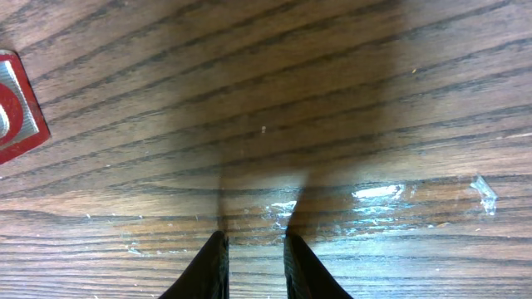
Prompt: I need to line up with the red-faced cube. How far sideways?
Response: Probably 76 mm left.

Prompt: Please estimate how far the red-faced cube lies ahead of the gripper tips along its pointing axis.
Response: Roughly 7 mm.

